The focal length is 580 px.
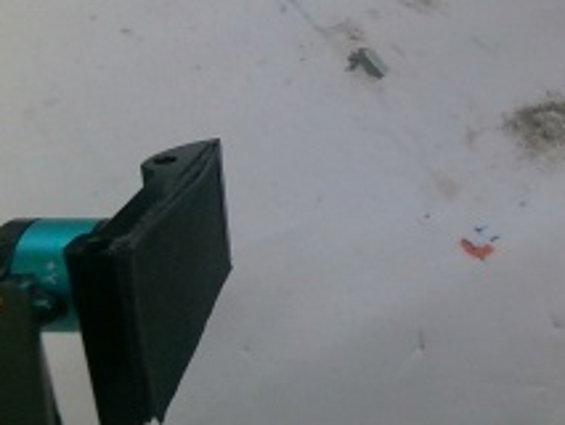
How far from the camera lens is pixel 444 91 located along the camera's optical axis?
18.8 centimetres

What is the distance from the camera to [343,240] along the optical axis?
162 millimetres

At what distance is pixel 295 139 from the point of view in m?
0.18

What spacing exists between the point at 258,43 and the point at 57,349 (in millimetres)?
122

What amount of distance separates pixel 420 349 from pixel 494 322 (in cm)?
2.1

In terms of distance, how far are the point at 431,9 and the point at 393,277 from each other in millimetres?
117

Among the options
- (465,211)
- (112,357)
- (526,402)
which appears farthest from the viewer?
(465,211)

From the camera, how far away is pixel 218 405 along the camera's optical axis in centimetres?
14.2

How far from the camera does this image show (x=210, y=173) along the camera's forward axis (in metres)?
0.10

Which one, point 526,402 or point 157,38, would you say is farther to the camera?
point 157,38

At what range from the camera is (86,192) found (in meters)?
0.18

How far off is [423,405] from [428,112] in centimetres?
9.3

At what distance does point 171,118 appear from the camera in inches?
7.67

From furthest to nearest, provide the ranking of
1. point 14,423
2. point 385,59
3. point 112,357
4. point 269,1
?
point 269,1, point 385,59, point 112,357, point 14,423

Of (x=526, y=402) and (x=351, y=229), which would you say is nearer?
(x=526, y=402)

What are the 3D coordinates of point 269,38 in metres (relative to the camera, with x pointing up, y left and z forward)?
(0.064, 0.004, 0.213)

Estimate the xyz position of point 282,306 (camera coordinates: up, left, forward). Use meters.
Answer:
(-0.024, -0.001, 0.153)

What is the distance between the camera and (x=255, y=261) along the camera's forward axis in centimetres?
16.1

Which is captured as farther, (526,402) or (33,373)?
(526,402)

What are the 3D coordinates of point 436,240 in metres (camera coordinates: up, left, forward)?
(-0.008, -0.043, 0.158)

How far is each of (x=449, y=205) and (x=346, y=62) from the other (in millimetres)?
69

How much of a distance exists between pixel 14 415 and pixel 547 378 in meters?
0.12

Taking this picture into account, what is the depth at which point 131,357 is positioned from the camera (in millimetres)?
76
